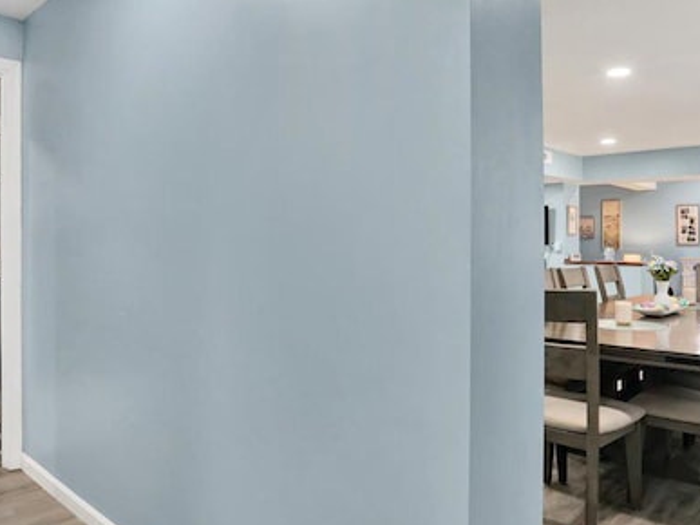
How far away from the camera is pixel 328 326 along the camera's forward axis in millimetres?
1616

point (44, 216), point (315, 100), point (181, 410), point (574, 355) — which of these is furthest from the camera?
point (44, 216)

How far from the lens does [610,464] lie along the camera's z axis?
3.49 m

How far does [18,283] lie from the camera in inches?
131

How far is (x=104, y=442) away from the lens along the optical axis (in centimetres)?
263

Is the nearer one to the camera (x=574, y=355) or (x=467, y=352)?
(x=467, y=352)

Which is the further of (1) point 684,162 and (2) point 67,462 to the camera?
(1) point 684,162

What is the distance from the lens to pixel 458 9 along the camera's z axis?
4.34 feet

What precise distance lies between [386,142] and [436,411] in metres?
0.63

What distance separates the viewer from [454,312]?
4.40 ft

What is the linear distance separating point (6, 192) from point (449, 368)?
2942 mm

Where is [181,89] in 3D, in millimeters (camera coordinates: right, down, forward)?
(-587, -602, 2146)

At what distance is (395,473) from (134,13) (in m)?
1.98

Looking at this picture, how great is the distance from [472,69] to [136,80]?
157 centimetres

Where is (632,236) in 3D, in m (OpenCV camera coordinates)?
(5.24, -0.49, 11.62)

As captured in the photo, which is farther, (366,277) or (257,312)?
(257,312)

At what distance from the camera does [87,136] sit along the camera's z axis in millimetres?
2736

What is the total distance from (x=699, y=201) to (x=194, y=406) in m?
11.0

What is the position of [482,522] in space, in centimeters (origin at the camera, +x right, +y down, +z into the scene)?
(29, 57, 136)

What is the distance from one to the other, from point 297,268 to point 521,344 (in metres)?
0.62

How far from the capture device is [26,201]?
3306 millimetres

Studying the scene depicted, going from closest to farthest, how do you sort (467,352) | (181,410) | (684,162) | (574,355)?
(467,352) → (181,410) → (574,355) → (684,162)

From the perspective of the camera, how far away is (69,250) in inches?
114
